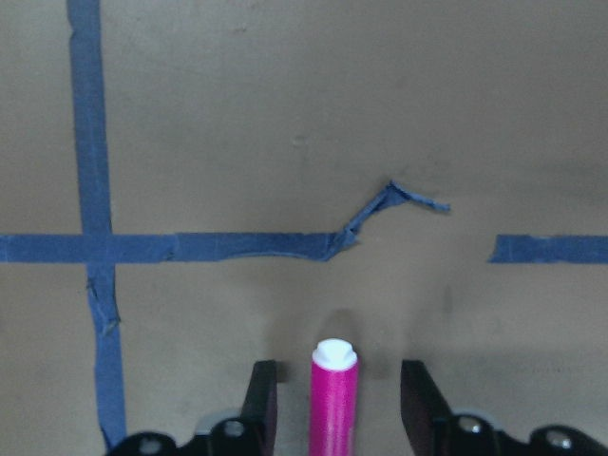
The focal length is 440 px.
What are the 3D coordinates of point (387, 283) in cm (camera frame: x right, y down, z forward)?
(2.7, 2.1, 15.4)

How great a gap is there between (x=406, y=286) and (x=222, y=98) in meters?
0.09

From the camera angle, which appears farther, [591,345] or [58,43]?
[591,345]

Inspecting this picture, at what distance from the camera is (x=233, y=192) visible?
14.7 centimetres

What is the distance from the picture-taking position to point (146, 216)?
148mm

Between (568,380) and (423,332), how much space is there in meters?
0.06

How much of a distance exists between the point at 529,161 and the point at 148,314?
0.462 feet

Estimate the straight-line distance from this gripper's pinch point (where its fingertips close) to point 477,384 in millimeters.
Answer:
51

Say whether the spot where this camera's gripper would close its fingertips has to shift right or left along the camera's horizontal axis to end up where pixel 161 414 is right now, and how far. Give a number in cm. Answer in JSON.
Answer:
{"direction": "left", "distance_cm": 6.5}

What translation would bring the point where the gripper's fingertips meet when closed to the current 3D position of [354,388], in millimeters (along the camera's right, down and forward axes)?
(5, -3, -7)

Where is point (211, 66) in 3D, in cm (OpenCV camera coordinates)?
(-3.1, -5.1, 14.1)

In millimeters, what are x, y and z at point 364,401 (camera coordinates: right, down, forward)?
(20, 65, 161)

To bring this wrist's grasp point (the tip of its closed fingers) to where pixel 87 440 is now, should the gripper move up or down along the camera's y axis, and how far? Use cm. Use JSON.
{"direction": "down", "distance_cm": 1.9}

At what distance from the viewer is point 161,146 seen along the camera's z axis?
5.69 inches

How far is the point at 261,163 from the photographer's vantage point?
146 mm

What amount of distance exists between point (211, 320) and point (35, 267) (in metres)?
0.06

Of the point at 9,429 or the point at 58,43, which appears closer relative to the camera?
the point at 58,43

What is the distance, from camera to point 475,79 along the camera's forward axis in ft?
0.47

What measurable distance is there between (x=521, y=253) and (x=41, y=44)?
17.3 cm

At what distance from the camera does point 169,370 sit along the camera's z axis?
0.516ft

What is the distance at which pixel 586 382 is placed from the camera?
161 mm

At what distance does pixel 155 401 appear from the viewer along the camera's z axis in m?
0.16

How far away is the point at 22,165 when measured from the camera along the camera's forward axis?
0.474 ft

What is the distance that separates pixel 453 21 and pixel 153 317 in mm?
141
